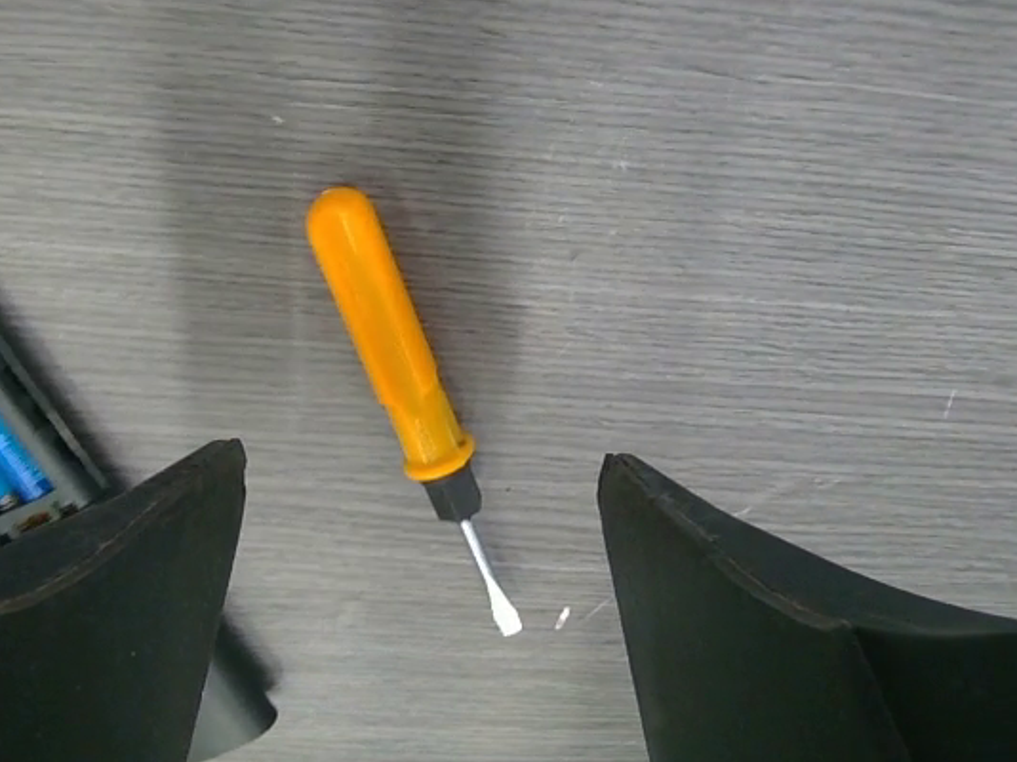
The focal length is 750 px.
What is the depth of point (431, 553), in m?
0.217
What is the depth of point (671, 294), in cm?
18.9
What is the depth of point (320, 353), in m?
0.191
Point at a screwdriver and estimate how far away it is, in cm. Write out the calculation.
Pixel: (347, 240)
Endpoints: (393, 423), (448, 400)
Apparent span = √((448 - 393)² + (423 - 400)²) = 60 px
Real span ≈ 1.4 cm
Depth = focal length × real span / apparent span = 750 × 1.4 / 60 = 17.5 cm
